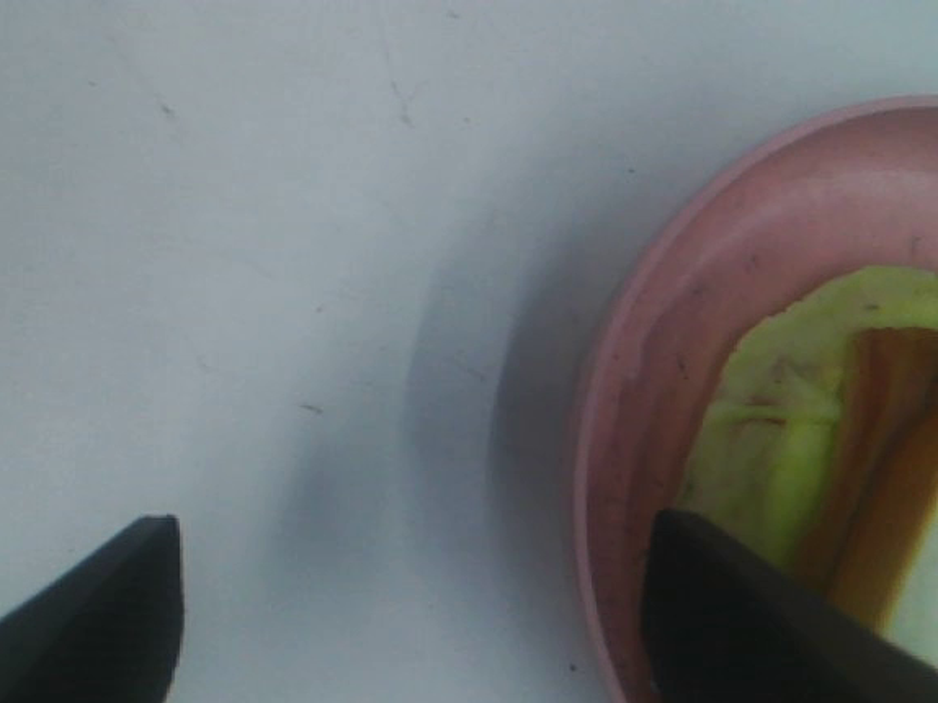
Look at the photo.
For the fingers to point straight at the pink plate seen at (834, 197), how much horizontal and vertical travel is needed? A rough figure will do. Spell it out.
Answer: right by five inches and up by one inch
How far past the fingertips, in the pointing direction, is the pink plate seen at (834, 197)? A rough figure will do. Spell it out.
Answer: five inches
